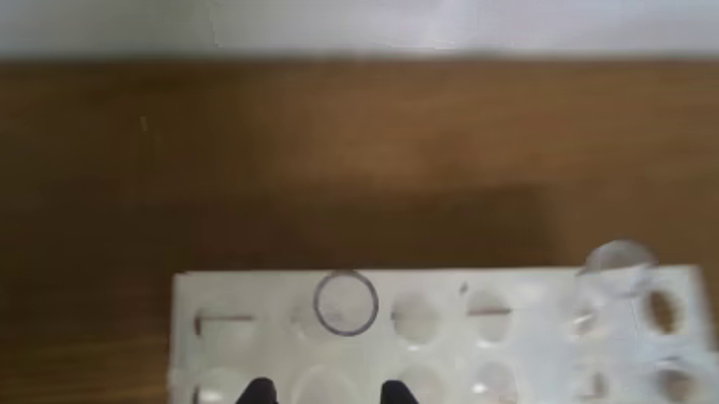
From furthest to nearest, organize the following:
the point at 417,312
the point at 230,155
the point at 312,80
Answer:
the point at 312,80 → the point at 230,155 → the point at 417,312

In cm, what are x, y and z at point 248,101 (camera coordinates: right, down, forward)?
(-5.8, -5.2, 30.3)

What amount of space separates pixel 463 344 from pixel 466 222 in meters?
0.12

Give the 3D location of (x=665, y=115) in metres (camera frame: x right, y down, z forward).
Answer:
(0.174, -0.049, 0.344)

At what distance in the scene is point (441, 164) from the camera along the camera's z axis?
12.20 inches

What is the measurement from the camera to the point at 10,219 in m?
0.26

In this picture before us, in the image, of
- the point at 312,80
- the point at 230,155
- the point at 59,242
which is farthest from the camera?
the point at 312,80

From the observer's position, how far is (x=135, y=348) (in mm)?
257

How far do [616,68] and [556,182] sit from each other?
88mm

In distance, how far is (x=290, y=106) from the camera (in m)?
0.31

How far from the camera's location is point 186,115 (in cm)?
29.5

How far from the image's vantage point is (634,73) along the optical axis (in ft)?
1.15

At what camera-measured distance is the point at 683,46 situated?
1.160ft

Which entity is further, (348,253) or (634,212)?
(634,212)

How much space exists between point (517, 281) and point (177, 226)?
0.526 feet

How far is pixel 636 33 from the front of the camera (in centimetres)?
33.6

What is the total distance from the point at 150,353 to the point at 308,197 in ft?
0.34

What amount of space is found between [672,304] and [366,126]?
164 millimetres

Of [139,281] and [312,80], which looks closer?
[139,281]

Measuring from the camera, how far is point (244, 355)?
0.18 metres

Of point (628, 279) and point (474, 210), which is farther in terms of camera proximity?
point (474, 210)

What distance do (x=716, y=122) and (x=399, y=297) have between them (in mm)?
262

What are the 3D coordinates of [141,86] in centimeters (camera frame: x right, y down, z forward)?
(-11.2, -5.9, 29.6)
